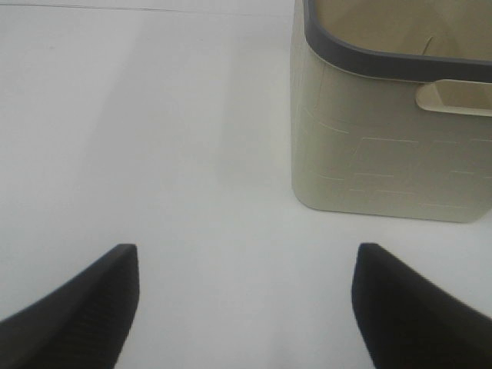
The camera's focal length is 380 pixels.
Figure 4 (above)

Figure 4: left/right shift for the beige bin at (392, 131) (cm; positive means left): -12
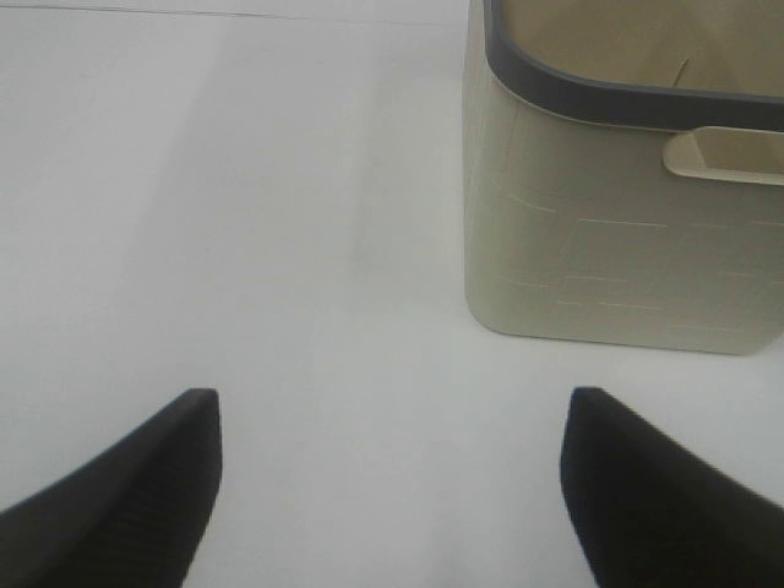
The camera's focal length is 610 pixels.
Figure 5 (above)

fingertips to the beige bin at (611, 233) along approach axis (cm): 21
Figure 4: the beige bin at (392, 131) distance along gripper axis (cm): 20
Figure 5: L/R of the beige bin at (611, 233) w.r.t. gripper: right
